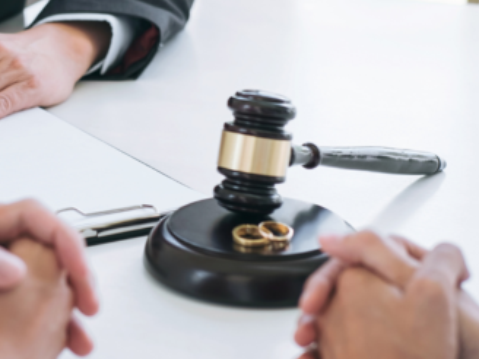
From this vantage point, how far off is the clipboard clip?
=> 0.75 m
